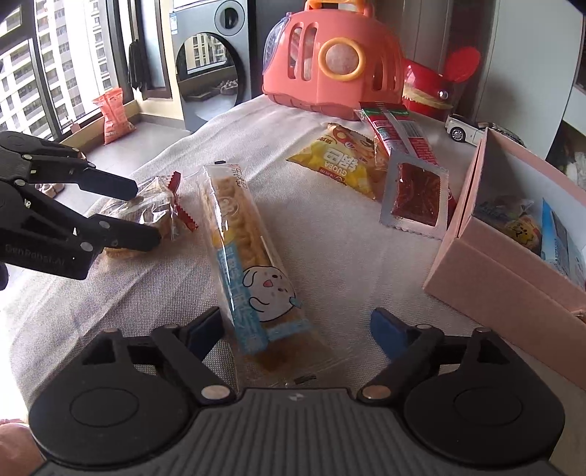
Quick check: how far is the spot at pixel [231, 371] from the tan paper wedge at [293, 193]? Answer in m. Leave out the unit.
Not in frame
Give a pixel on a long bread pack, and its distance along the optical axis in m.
[249, 264], 0.146 meters
